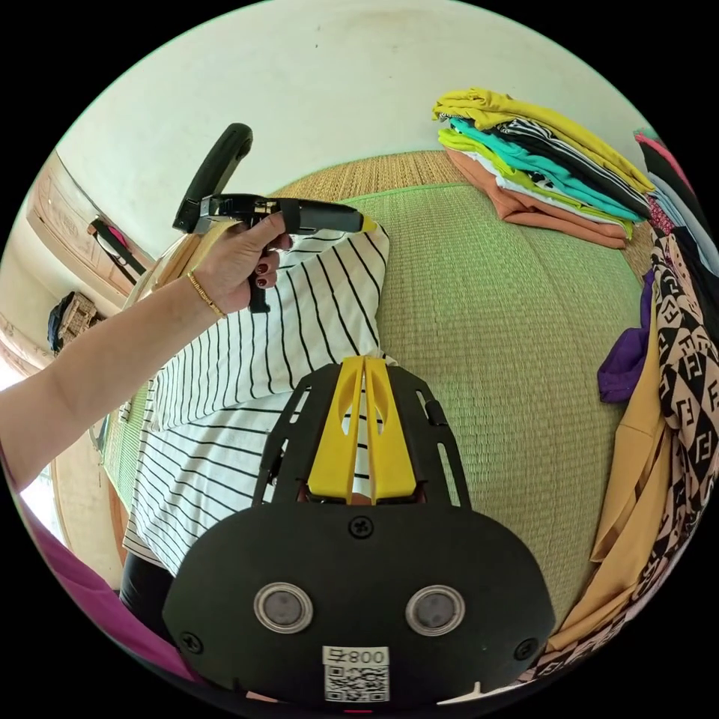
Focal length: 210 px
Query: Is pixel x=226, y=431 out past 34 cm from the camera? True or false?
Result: false
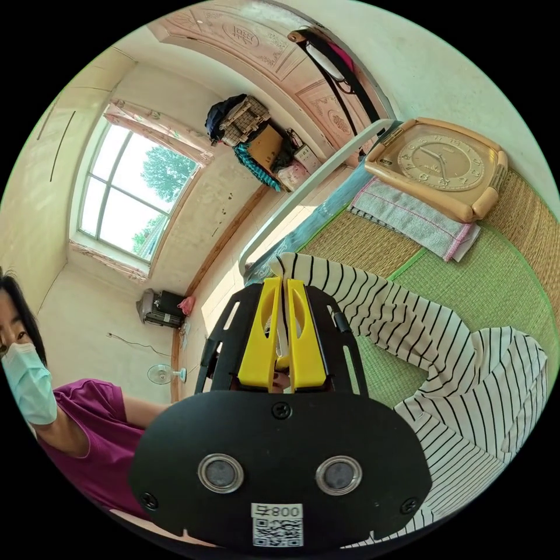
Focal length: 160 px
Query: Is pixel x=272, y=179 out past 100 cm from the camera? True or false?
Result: true
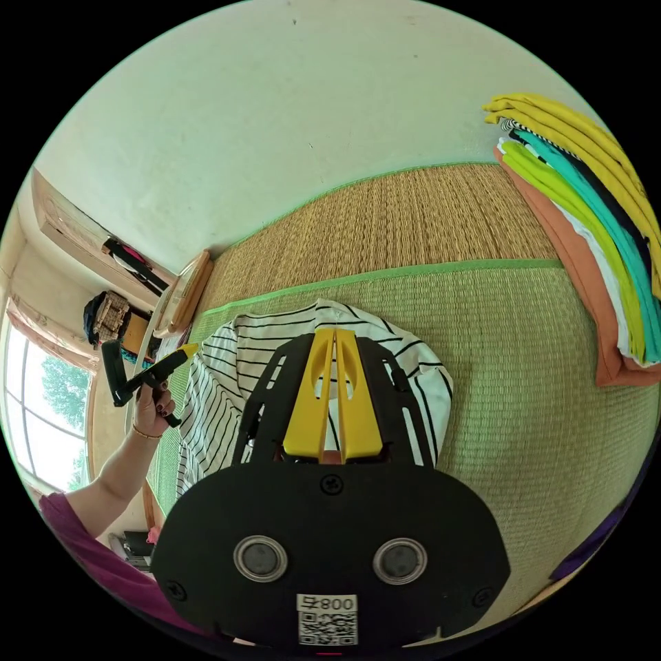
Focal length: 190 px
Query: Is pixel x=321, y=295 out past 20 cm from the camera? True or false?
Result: true
